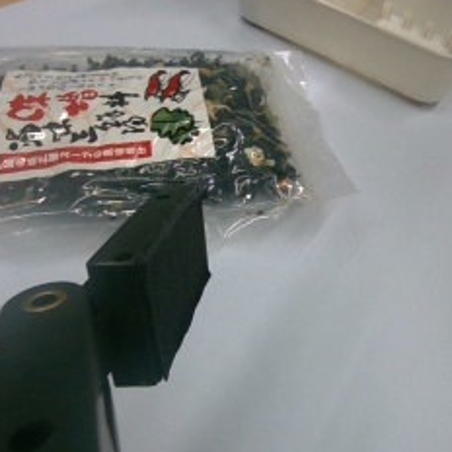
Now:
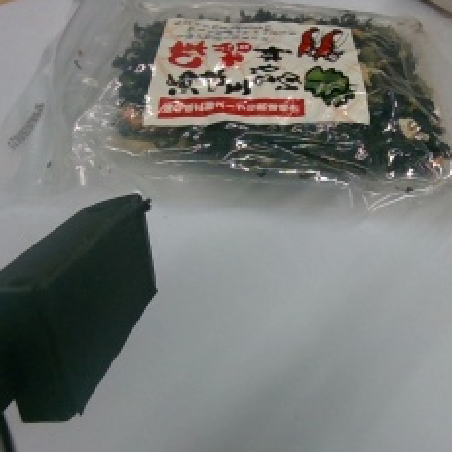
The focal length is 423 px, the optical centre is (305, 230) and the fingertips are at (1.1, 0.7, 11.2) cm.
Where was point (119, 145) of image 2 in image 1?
out of view
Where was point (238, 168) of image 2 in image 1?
[88, 215]
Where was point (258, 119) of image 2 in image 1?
[104, 165]
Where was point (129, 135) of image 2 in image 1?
out of view
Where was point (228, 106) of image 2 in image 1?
[74, 155]
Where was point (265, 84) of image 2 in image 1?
[112, 130]
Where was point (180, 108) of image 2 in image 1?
[22, 162]
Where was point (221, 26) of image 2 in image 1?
[65, 75]
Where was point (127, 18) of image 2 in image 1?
out of view
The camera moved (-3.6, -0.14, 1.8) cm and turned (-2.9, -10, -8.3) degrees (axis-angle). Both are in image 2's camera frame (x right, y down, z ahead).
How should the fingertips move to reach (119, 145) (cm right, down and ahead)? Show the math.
Same point in image 1: out of view, so can't triangulate
Estimated depth ≈ 21.3 cm
Right of the camera = (x − centre x) × depth / focal length = (119 − 305) × 21.3 / 423 = -9.4 cm
Down from the camera = (y − centre y) × depth / focal length = (145 − 230) × 21.3 / 423 = -4.3 cm
Offset = (right, down, depth) − fingertips = (-9.4, -4.3, 21.3) − (1.1, 0.7, 11.2) = (-10.5, -5.0, 10.1) cm
Would the fingertips close on that exact spot? no
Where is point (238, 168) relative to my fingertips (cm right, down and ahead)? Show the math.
Same point in image 1: (88, 215)
Lens distortion: small
Without the rotation = (88, 215) rotated by (2.9, 10, 8.3) degrees = (179, 171)
Parallax in x = 179 − 238 = -59 px
Pixels from centre = 179 − 305 = -126 px
Depth = (focal length × move right − pixels from centre × move ahead) / parallax = (423 × (-3.6) − (-126) × 1.8) / (-59) = (-1522.8 − (-226.8)) / (-59) = -1296 / (-59) = 22.0 cm
Right of the camera = (x − centre x) × depth / focal length = (238 − 305) × 22.0 / 423 = -3.5 cm
Down from the camera = (y − centre y) × depth / focal length = (168 − 230) × 22.0 / 423 = -3.2 cm
Offset = (right, down, depth) − fingertips = (-3.5, -3.2, 22.0) − (1.1, 0.7, 11.2) = (-4.6, -3.9, 10.8) cm
Would the fingertips close on that exact spot? no
